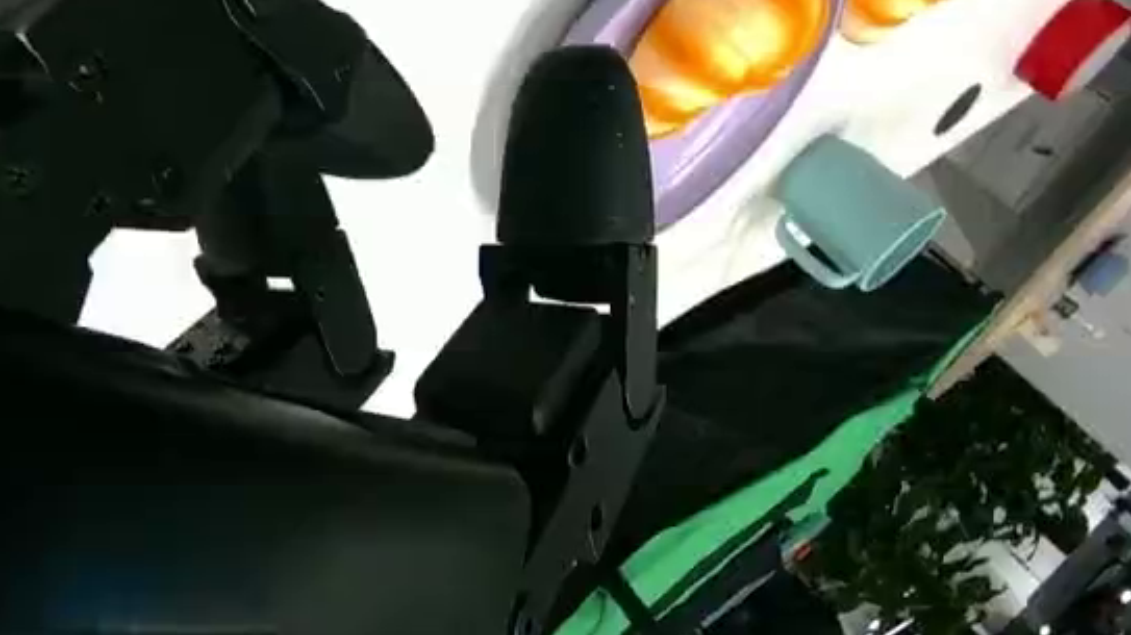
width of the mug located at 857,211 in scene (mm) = 112
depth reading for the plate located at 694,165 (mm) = 459
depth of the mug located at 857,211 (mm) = 555
